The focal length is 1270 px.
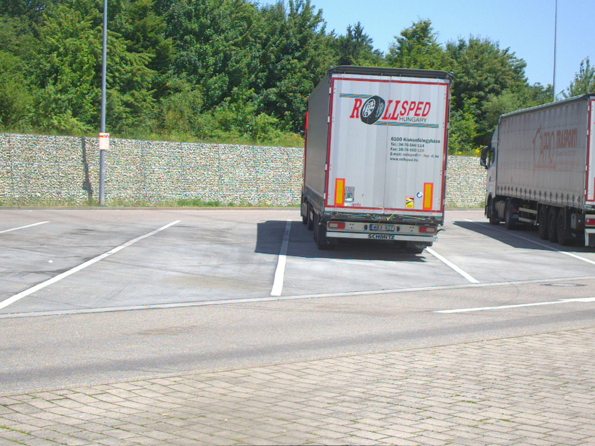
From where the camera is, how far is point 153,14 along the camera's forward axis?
55.7 meters

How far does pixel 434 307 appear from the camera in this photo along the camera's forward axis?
17.2m

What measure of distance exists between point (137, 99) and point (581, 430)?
151 ft

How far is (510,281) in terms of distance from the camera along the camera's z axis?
2310cm

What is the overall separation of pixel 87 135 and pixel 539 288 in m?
31.1

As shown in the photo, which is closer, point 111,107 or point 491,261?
point 491,261

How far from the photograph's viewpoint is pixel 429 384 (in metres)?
9.41

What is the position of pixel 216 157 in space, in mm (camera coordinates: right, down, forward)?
(-3364, -2716, 52739)

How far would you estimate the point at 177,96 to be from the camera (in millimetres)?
55664

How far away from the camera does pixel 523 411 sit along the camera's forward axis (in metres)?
8.38

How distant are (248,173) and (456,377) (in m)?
44.3

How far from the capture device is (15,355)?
1160cm

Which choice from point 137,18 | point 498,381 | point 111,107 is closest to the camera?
point 498,381

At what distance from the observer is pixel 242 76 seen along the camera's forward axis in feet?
188

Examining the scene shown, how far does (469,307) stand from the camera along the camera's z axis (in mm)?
17320

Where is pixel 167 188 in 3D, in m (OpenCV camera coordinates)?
(-5.18, -1.37, 50.65)

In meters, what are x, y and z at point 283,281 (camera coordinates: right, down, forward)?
(-0.23, 0.97, 21.19)

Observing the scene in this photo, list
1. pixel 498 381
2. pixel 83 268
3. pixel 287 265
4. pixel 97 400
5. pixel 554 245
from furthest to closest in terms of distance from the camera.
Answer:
pixel 554 245 → pixel 287 265 → pixel 83 268 → pixel 498 381 → pixel 97 400

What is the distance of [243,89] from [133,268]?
3558 centimetres

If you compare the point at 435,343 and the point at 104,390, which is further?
the point at 435,343

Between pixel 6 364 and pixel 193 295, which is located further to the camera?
pixel 193 295

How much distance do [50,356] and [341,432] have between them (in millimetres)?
4703

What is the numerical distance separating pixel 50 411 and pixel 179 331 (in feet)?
19.1
